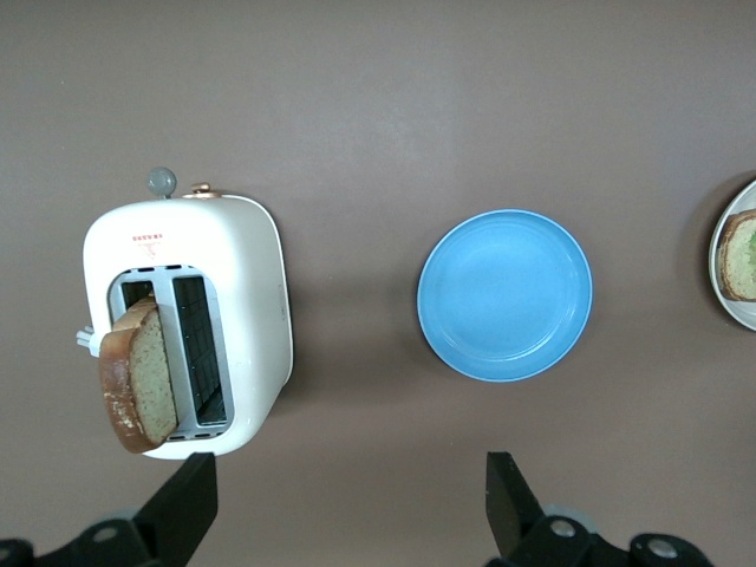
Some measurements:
Where does the white toaster sit, left or right, with respect to the gripper?

left

0.43 meters forward along the gripper axis — would that still leave it short of the white toaster?

no

how much to move the arm left or right and up or down so it lines up with the blue plate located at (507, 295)
In metres, please. Positive means right and down.

(+0.155, -0.021)

How far ahead along the tool axis is the blue plate from the TCP? In metres, please.

0.372

To center the gripper's aim on the white toaster, which vertical direction in the camera picture?

up

